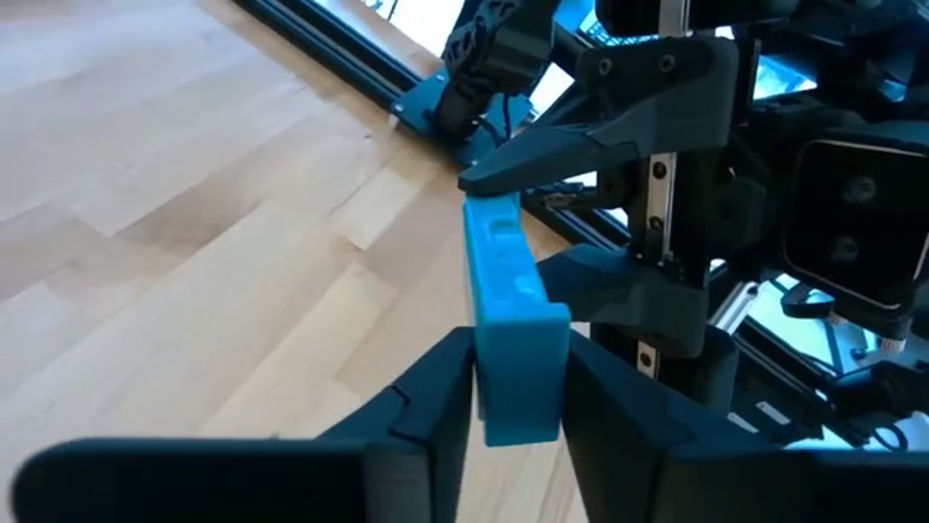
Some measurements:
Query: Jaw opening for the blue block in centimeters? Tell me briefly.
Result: Close to 2 cm.
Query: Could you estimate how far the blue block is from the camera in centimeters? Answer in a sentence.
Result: It's 9 cm away.
